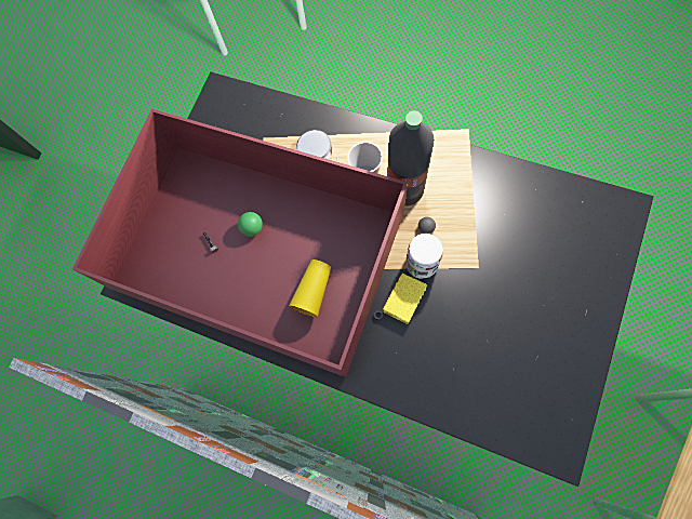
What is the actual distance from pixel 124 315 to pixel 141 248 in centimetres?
97.3

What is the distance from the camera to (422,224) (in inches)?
48.45

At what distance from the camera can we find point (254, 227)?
4.054ft

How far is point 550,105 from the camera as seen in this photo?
2300 mm

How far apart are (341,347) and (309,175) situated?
394mm

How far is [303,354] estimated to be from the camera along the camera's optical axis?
102.7 centimetres

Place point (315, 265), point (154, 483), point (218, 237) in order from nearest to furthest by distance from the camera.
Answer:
point (315, 265)
point (218, 237)
point (154, 483)

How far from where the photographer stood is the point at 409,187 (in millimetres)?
1184

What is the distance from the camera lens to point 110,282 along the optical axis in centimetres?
108.8

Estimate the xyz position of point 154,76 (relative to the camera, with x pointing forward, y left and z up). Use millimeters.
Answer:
(2460, 889, 849)

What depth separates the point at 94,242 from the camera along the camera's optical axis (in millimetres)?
1138

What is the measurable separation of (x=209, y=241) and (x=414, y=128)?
55.6cm

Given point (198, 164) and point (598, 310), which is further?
point (198, 164)

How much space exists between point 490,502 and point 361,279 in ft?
3.632

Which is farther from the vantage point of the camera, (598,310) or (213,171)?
(213,171)

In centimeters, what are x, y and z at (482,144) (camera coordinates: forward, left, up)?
(226.7, -55.4, 47.0)

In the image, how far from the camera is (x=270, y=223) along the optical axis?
4.221 ft
